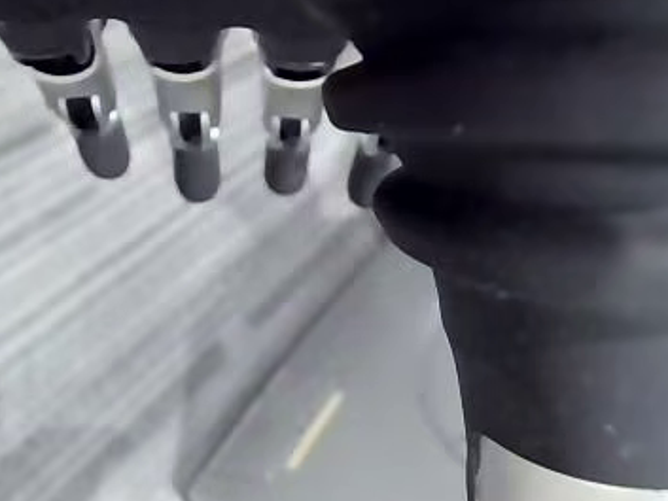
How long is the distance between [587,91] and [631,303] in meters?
0.019

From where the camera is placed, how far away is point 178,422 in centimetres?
59.0

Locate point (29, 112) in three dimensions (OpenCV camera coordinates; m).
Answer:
(-0.302, -0.138, 0.540)

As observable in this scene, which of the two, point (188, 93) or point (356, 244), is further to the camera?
point (356, 244)

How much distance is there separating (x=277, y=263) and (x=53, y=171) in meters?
0.296

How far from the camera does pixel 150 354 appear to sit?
583 mm

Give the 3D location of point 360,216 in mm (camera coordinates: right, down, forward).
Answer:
(36, -49, 868)

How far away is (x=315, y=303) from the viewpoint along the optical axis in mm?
770

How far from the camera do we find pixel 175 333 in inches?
23.97

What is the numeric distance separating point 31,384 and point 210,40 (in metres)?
0.485

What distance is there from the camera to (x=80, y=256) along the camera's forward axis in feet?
1.799

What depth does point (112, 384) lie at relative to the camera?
0.547 metres

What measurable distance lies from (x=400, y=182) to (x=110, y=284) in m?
0.555

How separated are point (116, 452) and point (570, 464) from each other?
56.0cm

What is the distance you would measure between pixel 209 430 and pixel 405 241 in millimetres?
602

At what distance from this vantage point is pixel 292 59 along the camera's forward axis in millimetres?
119

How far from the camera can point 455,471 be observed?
41.0 centimetres

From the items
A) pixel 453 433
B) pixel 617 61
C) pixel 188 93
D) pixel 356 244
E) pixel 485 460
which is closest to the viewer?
pixel 617 61

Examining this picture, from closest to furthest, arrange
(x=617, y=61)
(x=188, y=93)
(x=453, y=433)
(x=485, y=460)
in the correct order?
(x=617, y=61) → (x=485, y=460) → (x=188, y=93) → (x=453, y=433)

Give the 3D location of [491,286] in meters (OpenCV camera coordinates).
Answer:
(0.015, 0.004, 0.060)

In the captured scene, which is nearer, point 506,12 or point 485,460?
point 506,12

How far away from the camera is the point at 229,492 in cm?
52.4
